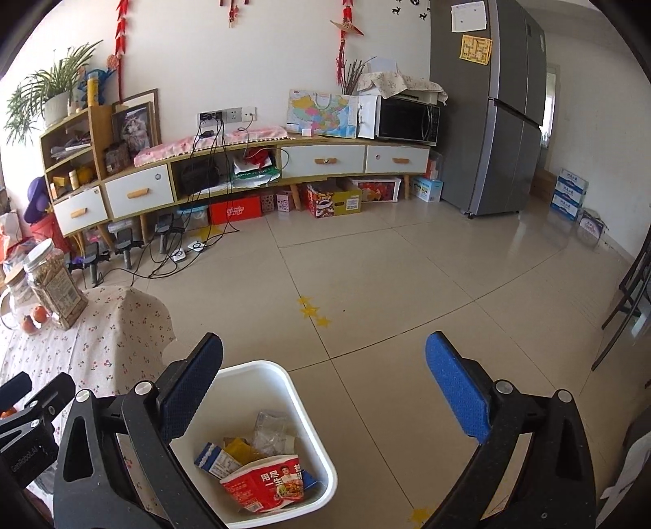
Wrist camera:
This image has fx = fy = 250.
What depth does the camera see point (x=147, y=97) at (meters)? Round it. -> 0.86 m
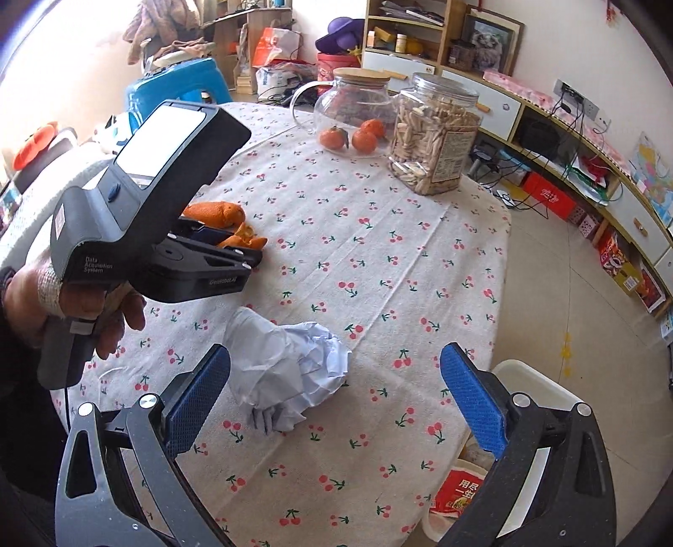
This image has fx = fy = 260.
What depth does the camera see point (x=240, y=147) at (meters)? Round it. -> 0.12 m
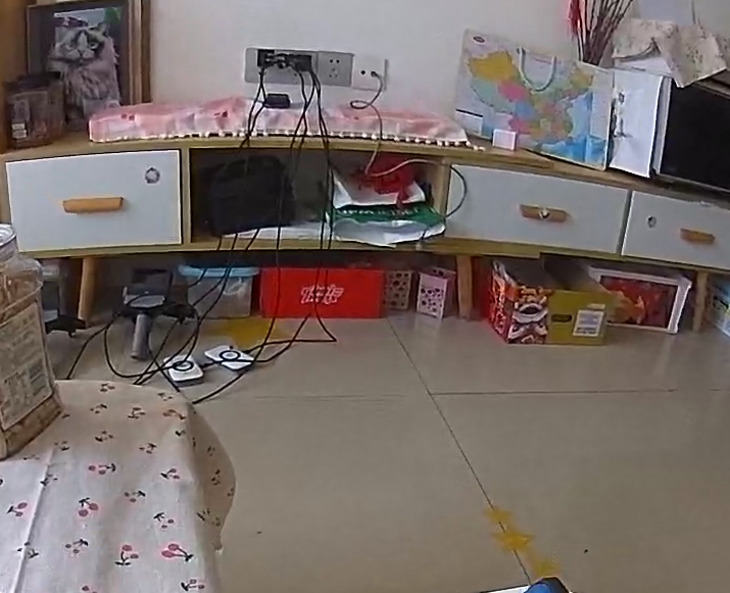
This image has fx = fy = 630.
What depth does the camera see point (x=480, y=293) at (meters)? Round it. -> 1.51 m
